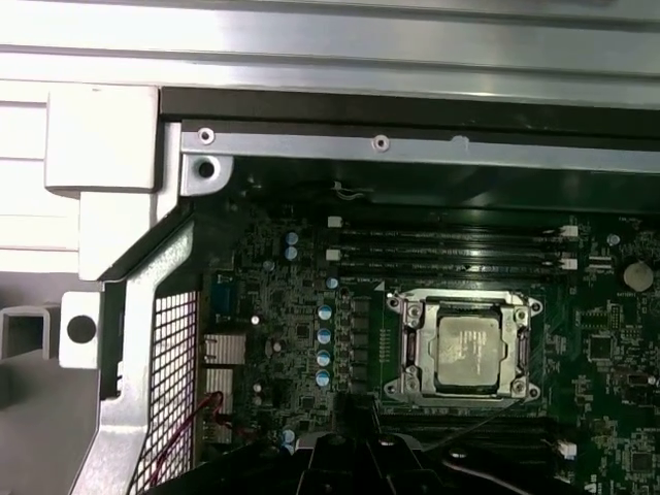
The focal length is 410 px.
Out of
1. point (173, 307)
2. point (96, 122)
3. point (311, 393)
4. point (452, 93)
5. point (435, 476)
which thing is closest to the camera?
point (435, 476)

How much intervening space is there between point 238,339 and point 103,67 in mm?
214

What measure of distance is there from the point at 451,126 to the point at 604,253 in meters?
0.218

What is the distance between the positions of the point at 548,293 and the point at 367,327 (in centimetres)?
12.3

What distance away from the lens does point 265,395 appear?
26.0 cm

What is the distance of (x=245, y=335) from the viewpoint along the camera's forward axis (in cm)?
23.4

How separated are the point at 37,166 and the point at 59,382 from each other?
5.85 inches

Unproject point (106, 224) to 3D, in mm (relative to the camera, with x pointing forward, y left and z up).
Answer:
(116, 64, 8)

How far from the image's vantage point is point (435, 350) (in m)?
0.260

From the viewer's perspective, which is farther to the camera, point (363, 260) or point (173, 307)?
point (363, 260)

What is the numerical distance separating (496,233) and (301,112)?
0.194 meters

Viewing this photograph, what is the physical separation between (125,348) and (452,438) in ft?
0.709

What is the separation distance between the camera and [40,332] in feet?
0.842

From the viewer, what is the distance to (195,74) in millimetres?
284

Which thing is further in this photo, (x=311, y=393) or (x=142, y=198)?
(x=311, y=393)

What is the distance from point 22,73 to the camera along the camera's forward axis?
0.921ft

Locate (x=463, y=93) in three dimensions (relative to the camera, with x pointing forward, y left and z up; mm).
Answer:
(292, -97, 115)

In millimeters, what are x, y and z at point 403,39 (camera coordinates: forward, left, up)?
(290, -54, 153)

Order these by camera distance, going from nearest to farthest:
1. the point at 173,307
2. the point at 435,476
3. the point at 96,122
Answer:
the point at 435,476, the point at 96,122, the point at 173,307

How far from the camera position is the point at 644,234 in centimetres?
27.2

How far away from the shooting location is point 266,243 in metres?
0.265

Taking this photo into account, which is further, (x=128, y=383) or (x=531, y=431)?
(x=531, y=431)

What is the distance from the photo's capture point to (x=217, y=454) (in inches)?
9.72
